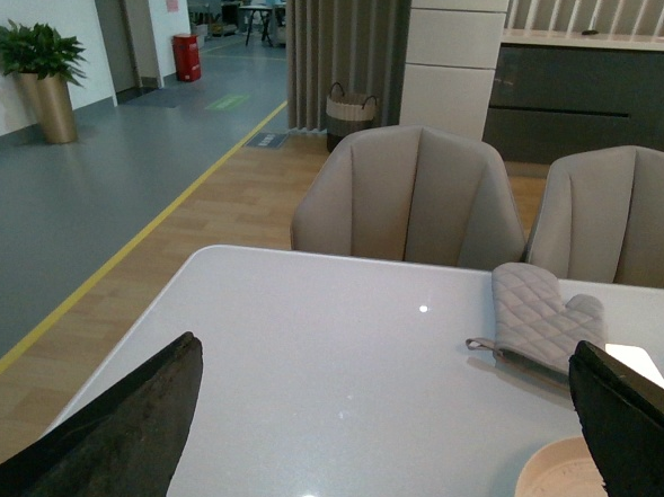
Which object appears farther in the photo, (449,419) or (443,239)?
(443,239)

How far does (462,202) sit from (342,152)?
0.244 metres

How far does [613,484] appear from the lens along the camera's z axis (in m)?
0.084

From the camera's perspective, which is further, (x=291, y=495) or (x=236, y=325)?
(x=236, y=325)

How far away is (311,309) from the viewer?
68.8 cm

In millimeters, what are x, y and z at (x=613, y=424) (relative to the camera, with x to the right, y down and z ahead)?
(53, 33, 82)

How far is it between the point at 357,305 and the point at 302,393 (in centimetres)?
20.2

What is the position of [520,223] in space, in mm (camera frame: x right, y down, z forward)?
(346, -46, 819)

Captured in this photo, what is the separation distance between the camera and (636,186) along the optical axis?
791 mm

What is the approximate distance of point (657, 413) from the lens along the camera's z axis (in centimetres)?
7.2

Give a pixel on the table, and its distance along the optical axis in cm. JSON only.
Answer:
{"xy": [285, 308], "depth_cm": 68.6}

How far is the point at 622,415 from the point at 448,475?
1.332ft

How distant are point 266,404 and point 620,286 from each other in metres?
0.637

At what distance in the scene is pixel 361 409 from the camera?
508 millimetres

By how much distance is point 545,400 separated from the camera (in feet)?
1.690

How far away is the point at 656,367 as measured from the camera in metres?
0.564

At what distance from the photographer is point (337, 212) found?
86.5 cm

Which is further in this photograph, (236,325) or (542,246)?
(542,246)
